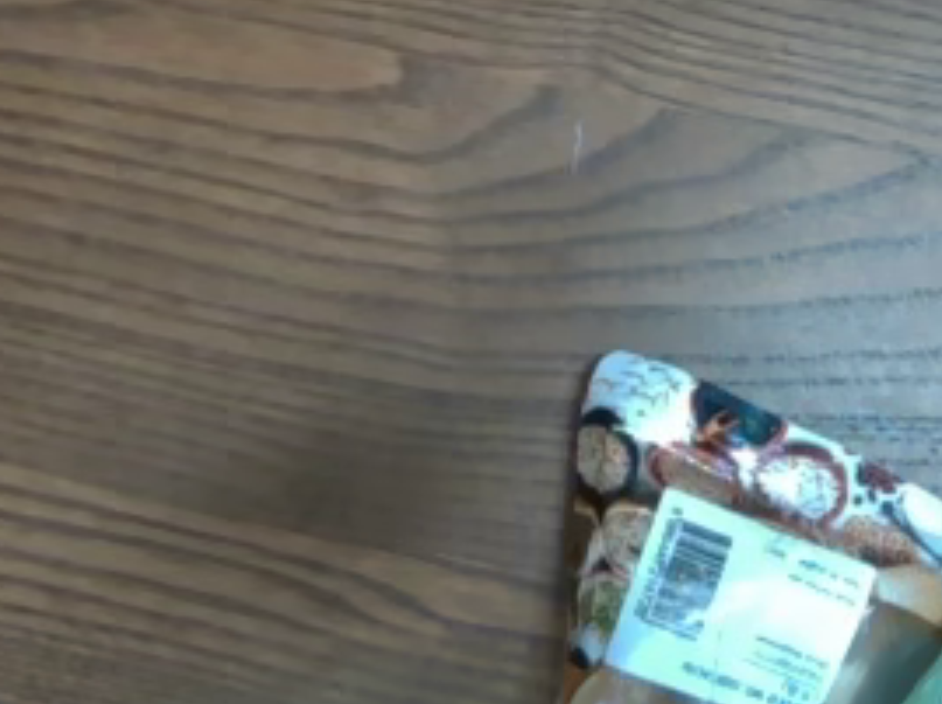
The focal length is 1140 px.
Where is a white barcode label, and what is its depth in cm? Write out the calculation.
Location: (747, 600)
Opposite edges: (636, 575), (846, 654)
Apparent size = sqrt((846 - 636)^2 + (654 - 575)^2) = 224 px
Actual size: about 4.8 cm
Depth = focal length * actual size / apparent size = 1140 * 4.8 / 224 = 24.4 cm
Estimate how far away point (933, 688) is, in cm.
23.2
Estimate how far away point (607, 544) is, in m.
0.24
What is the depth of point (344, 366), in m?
0.28
